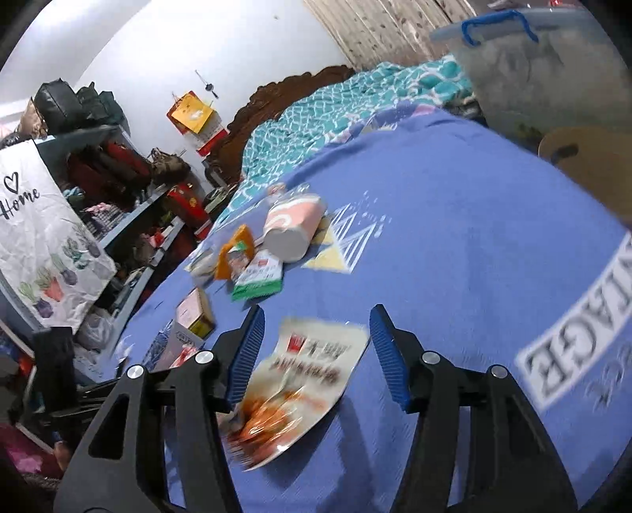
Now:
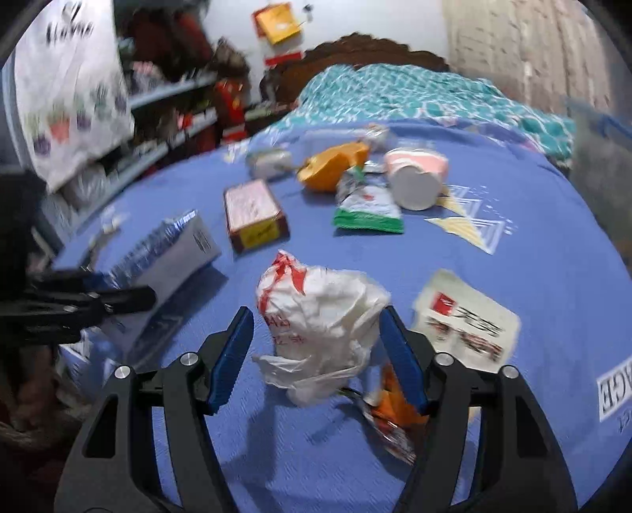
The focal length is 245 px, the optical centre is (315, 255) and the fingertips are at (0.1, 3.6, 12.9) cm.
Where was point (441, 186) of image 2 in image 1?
[313, 226]
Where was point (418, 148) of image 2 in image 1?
[292, 197]
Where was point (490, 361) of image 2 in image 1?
[327, 385]
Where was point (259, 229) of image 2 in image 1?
[194, 330]
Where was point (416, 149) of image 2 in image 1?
[290, 199]
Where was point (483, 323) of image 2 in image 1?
[328, 348]
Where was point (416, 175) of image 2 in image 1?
[280, 234]
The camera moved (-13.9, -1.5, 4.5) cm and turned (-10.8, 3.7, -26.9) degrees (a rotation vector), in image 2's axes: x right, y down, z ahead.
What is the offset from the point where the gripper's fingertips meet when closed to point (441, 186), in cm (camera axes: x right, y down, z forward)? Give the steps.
Match in image 1: (313, 226)
Lens distortion: too large to triangulate
Depth by eye ≈ 22.0 cm
Right of the camera ≈ 12.8 cm
Down from the camera ≈ -7.0 cm
Offset = (right, down, depth) − fingertips = (12.8, -7.0, 22.0) − (0.1, 3.6, 12.9) = (12.7, -10.6, 9.1) cm
Would closing now pinch that exact spot? no
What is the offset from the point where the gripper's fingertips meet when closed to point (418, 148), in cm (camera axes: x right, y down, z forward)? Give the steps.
Match in image 1: (292, 197)
Lens distortion: too large to triangulate
Depth by eye ≈ 27.9 cm
Right of the camera ≈ 13.6 cm
Down from the camera ≈ -14.0 cm
Offset = (right, down, depth) − fingertips = (13.6, -14.0, 27.9) − (0.1, 3.6, 12.9) = (13.5, -17.6, 15.0) cm
Would closing now pinch that exact spot? no
